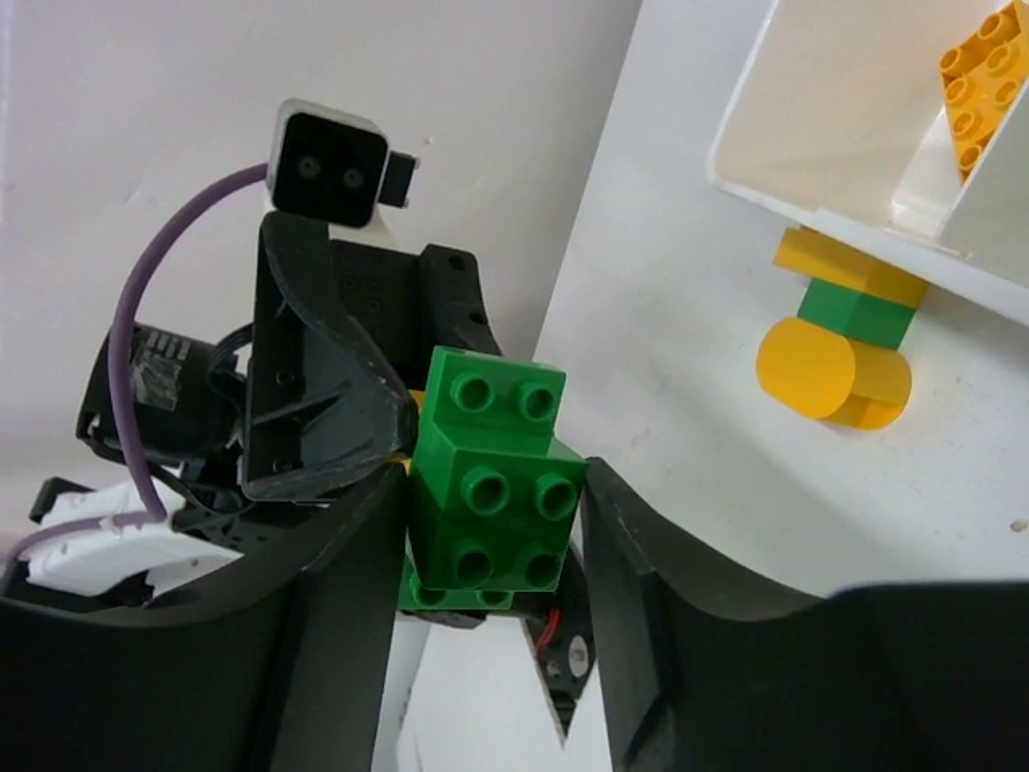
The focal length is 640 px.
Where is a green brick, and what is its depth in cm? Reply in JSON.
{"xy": [848, 312], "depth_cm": 26.3}
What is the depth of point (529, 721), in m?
0.56
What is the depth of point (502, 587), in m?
0.14
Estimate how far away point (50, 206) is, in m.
0.61
